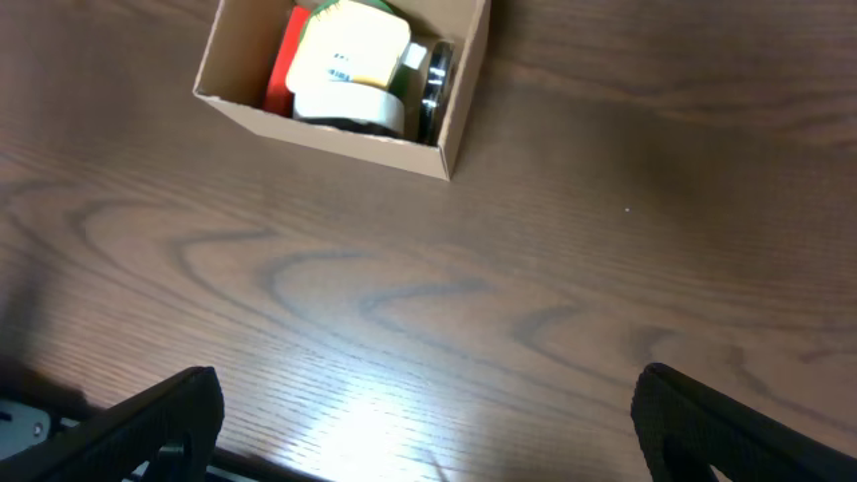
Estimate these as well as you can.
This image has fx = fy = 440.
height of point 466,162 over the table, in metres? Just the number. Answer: 0.000
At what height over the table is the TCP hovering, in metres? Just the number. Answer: 0.286
